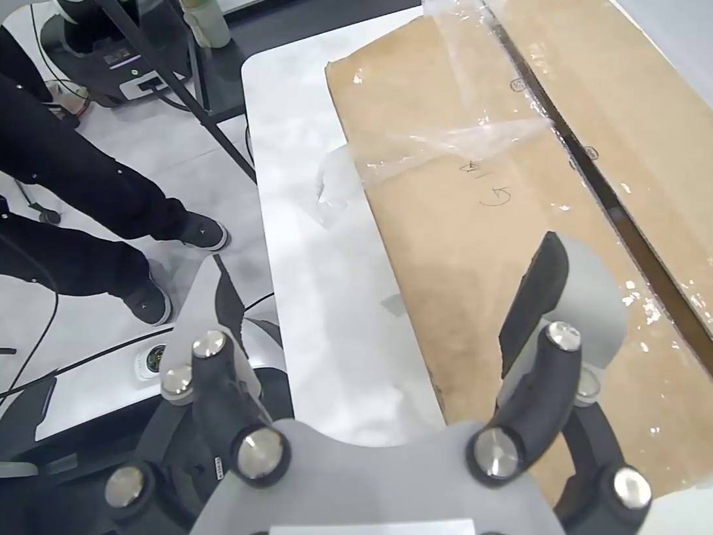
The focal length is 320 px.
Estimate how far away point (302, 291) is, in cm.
34.8
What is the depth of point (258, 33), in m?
0.801
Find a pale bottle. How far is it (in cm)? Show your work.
Location: (203, 16)
Edge pixels: (187, 23), (219, 6)
Apparent size = √((219 - 187)² + (23 - 6)²) = 36 px
Physical size ≈ 8.5 cm
Depth = focal length · physical size / apparent size = 320 · 8.5 / 36 = 75.6 cm
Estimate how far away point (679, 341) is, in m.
0.158
